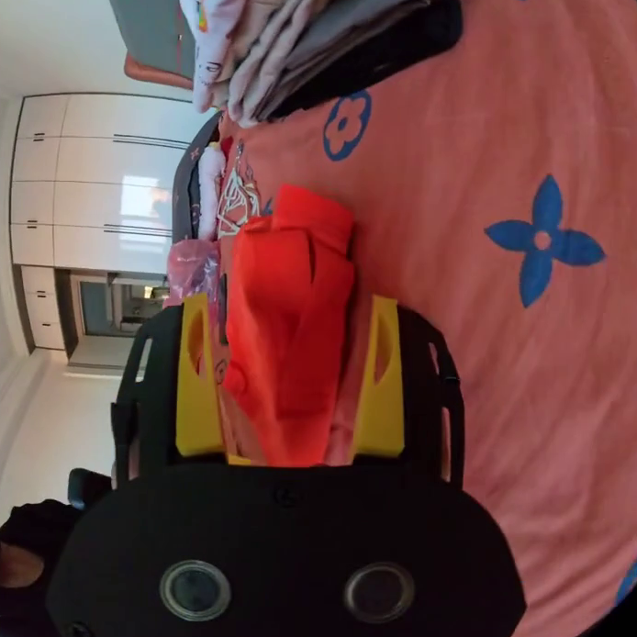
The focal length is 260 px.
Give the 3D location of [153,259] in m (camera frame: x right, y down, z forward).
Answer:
(-1.553, -0.544, 2.075)

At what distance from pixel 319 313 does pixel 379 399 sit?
90mm

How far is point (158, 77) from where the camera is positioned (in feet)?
2.63

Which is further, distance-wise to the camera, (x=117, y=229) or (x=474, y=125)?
(x=117, y=229)

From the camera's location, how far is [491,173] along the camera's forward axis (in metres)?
0.10

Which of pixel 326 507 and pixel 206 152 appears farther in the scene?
pixel 206 152

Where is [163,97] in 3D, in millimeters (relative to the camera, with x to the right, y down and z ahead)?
(-1229, -1839, 1385)

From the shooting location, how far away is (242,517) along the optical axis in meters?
0.04

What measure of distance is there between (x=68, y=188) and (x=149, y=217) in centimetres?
83.4

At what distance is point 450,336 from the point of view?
12.1 centimetres

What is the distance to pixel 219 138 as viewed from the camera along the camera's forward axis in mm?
751

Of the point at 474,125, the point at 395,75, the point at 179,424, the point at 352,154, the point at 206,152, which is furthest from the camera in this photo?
the point at 206,152

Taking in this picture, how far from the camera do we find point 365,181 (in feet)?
0.60

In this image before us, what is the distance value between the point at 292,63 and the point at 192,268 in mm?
636

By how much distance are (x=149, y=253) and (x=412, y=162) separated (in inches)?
100.30

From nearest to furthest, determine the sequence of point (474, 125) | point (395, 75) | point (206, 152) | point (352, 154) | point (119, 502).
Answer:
point (119, 502) < point (474, 125) < point (395, 75) < point (352, 154) < point (206, 152)

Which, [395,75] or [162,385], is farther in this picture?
[395,75]

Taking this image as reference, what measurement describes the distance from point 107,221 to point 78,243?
0.37 metres

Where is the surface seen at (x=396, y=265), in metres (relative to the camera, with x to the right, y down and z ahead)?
(0.049, -0.032, 0.156)

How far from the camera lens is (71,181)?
1.32 metres

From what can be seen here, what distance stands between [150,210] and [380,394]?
2.51 meters

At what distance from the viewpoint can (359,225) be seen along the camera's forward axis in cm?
18.7

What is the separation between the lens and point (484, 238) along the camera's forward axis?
0.11 metres
